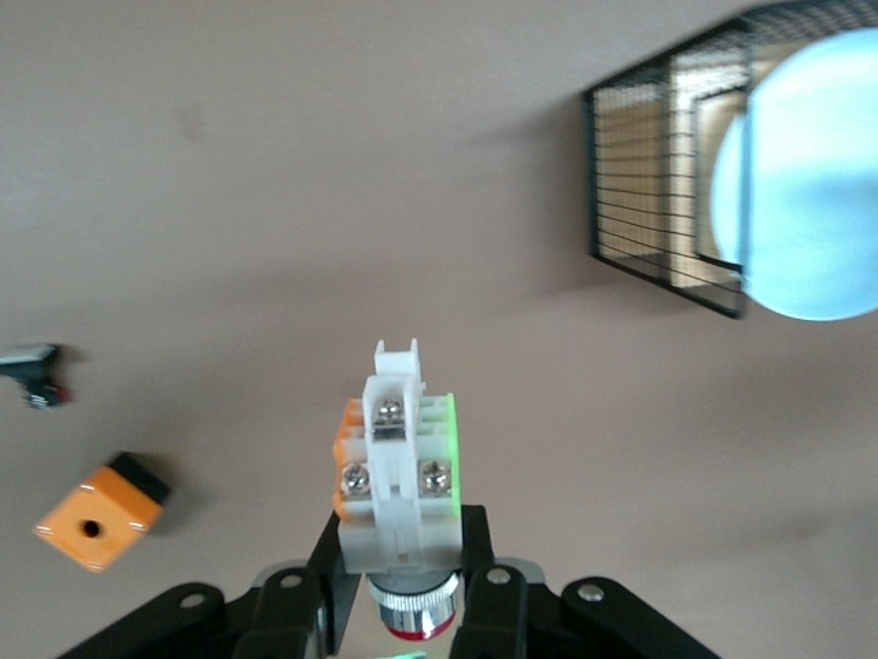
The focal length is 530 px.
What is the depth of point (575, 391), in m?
0.578
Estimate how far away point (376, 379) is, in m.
0.137
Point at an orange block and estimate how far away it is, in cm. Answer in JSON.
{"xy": [100, 515], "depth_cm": 50.6}
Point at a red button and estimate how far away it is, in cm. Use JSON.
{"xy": [399, 474], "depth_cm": 12.4}
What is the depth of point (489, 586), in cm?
11.3
